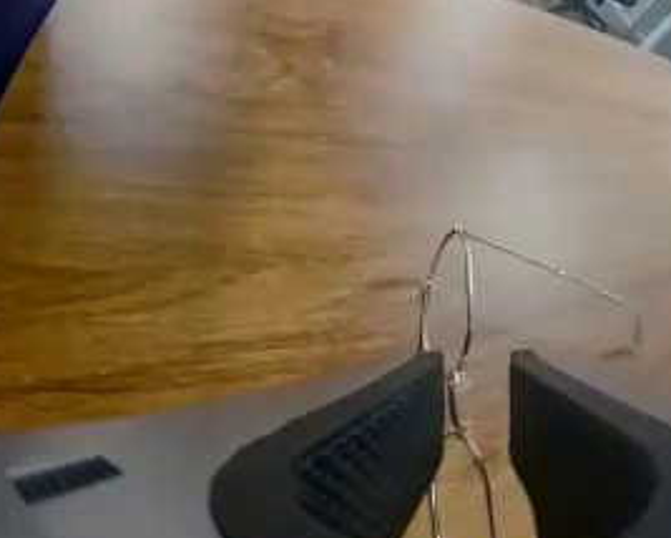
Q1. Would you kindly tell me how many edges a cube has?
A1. Twelve edges

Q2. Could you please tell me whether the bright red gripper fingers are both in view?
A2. Both are in view, but they're black.

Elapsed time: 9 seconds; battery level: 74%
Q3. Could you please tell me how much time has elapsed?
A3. The elapsed time is 9 seconds.

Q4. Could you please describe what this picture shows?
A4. A pair of thin-framed glasses rests on a shiny brown surface with wood grain, with two dark gripper fingers reaching in from the bottom of the view.

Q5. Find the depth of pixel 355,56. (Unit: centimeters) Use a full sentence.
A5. The camera depth at pixel 355,56 is 21.9 centimetres.

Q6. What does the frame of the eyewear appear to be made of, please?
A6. Thin metal wire

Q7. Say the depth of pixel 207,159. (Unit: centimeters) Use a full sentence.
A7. From where the picture was taken, pixel 207,159 is about 18.0 centimetres away.

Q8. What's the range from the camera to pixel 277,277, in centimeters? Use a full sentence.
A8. The distance between the lens and pixel 277,277 is 16.8 centimetres.

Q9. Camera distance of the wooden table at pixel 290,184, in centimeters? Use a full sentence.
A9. Looking through the camera, the wooden table at pixel 290,184 is about 18.3 centimetres away.

